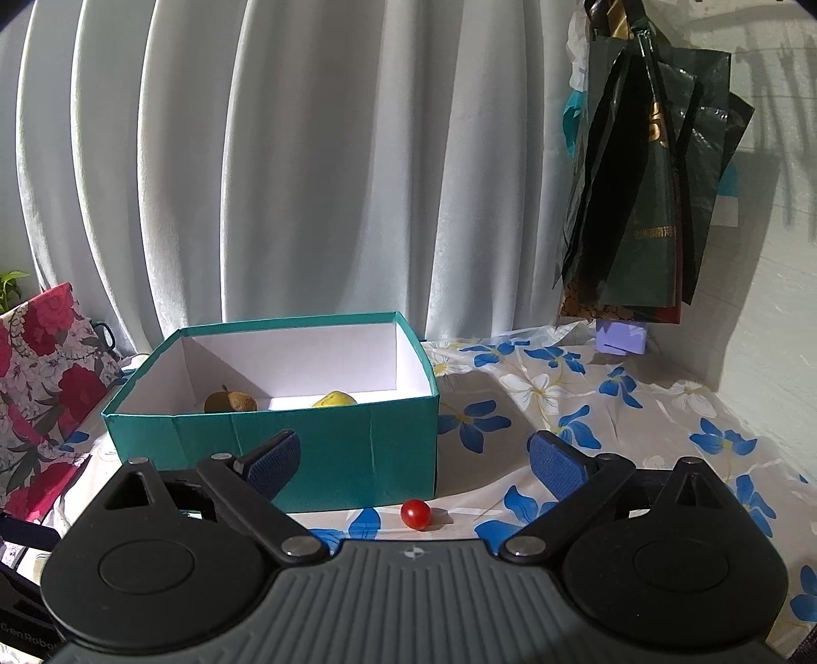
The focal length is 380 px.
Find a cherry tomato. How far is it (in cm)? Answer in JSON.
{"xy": [415, 513], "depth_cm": 28.4}
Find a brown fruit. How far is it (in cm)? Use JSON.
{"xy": [219, 402], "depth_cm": 40.7}
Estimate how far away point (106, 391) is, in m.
0.45
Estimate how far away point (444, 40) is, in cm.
45.1
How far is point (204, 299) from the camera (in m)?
0.55
